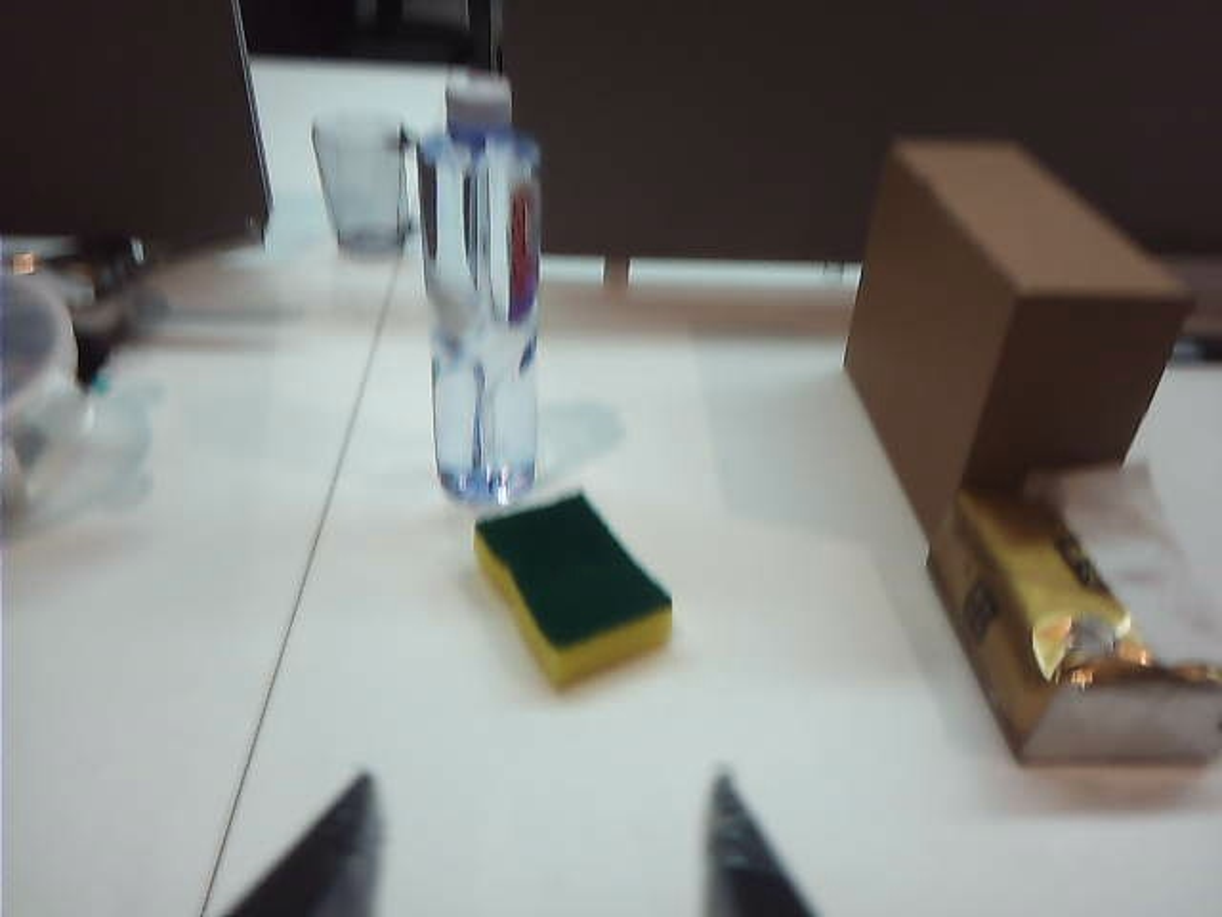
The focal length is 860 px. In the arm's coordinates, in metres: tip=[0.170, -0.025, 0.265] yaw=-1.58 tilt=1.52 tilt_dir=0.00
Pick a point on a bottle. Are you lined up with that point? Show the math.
Bottle: at (478, 167)
Going straight down, the gripper lands: below the image
Gap right in the image ≈ -0.068 m
Gap up in the image ≈ 0.371 m
Image right, in the arm's axes = (cos(yaw), sin(yaw)) = (cos(-1.58), sin(-1.58)) = (-0.009, -1.000)
Image up, in the arm's axes = (-sin(yaw), cos(yaw)) = (1.000, -0.009)
Move = gap right · image right + gap up · image up = -0.068 · (-0.009, -1.000) + 0.371 · (1.000, -0.009) = (0.372, 0.065) m
Target = tip + move = (0.170, -0.025) + (0.372, 0.065) = (0.542, 0.040) m
Distance to move = √(0.372² + 0.065²) = 0.378 m
Lined up (within 0.02 m)? 0.378 ≥ 0.02, so no
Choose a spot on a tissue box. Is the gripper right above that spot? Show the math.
Tissue box: at (1075, 686)
Going straight down, the gripper lands: below the image
Gap right in the image ≈ 0.211 m
Gap up in the image ≈ 0.217 m
Image right, in the arm's axes = (cos(yaw), sin(yaw)) = (cos(-1.58), sin(-1.58)) = (-0.009, -1.000)
Image up, in the arm's axes = (-sin(yaw), cos(yaw)) = (1.000, -0.009)
Move = gap right · image right + gap up · image up = 0.211 · (-0.009, -1.000) + 0.217 · (1.000, -0.009) = (0.215, -0.213) m
Target = tip + move = (0.170, -0.025) + (0.215, -0.213) = (0.385, -0.238) m
Distance to move = √(0.215² + (-0.213)²) = 0.303 m
Lined up (within 0.02 m)? 0.303 ≥ 0.02, so no
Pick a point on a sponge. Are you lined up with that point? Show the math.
Sponge: at (592, 610)
Going straight down, the gripper lands: below the image
Gap right in the image ≈ -0.005 m
Gap up in the image ≈ 0.270 m
Image right, in the arm's axes = (cos(yaw), sin(yaw)) = (cos(-1.58), sin(-1.58)) = (-0.009, -1.000)
Image up, in the arm's axes = (-sin(yaw), cos(yaw)) = (1.000, -0.009)
Move = gap right · image right + gap up · image up = -0.005 · (-0.009, -1.000) + 0.270 · (1.000, -0.009) = (0.270, 0.003) m
Target = tip + move = (0.170, -0.025) + (0.270, 0.003) = (0.440, -0.022) m
Distance to move = √(0.270² + 0.003²) = 0.270 m
Lined up (within 0.02 m)? 0.270 ≥ 0.02, so no
